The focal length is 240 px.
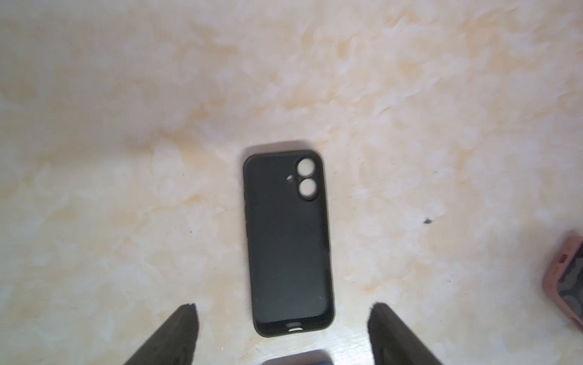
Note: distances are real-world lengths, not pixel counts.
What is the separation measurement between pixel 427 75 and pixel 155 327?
352 mm

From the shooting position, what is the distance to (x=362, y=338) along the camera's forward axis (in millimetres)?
239

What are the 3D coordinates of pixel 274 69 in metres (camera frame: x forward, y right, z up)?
(0.238, -0.017, 0.104)

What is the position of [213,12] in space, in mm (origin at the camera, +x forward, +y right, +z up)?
(230, -76, 153)

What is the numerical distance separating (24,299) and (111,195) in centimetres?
9.9

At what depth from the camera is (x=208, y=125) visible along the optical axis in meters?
0.223

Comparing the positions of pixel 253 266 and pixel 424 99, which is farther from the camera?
pixel 424 99

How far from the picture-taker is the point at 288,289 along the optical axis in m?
0.225

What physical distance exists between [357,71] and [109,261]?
0.286 metres

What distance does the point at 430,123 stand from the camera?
266 millimetres

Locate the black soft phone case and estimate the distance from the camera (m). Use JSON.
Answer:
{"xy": [287, 244], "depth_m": 0.227}

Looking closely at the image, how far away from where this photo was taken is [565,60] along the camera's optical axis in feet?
1.004

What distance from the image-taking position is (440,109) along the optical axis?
0.884 feet

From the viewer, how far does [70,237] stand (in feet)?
0.645

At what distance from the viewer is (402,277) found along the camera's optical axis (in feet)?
0.819

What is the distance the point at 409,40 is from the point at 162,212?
30.0cm

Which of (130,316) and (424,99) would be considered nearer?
(130,316)
